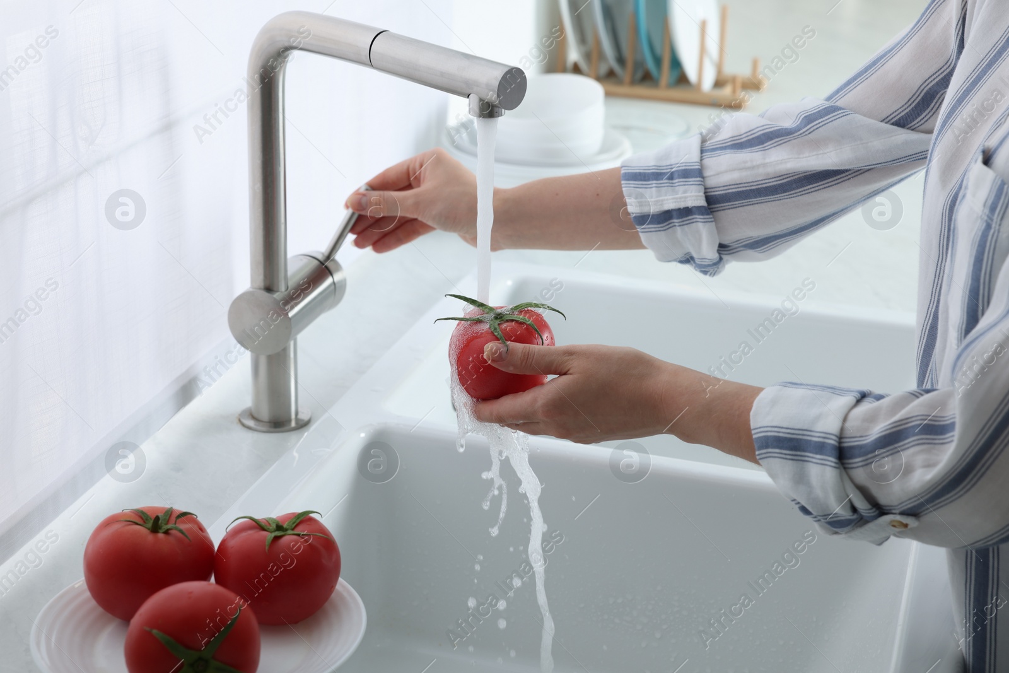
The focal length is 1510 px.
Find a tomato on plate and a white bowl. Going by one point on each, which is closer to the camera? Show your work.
Tomato on plate: at (144, 556), depth ≈ 83.7 cm
White bowl: at (554, 121), depth ≈ 158.1 cm
Compare the depths: 83.7 < 158.1
Closer to the camera: tomato on plate
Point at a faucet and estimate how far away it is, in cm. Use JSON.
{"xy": [267, 202], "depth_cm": 105.1}
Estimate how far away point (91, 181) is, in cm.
98.8
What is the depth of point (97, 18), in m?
0.967
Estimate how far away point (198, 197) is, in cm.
111.3
